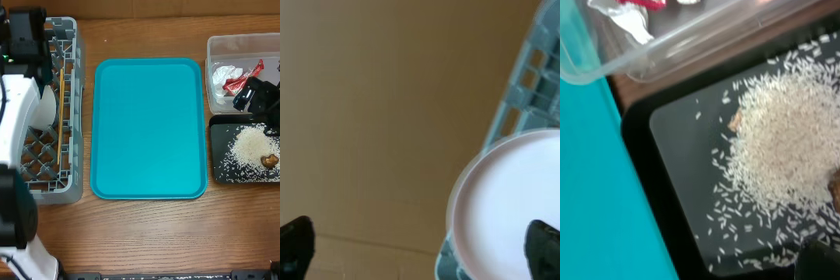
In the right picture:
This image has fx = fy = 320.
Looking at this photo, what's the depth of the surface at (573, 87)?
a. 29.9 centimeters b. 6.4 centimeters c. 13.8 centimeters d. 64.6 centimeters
a.
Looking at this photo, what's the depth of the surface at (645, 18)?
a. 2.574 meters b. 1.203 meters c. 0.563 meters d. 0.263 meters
d.
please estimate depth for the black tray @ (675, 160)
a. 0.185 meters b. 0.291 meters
b.
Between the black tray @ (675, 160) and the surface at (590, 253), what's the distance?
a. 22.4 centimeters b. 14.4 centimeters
b.
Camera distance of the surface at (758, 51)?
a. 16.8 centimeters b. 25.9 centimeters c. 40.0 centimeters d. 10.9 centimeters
b.
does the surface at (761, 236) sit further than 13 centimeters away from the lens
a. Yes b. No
a.
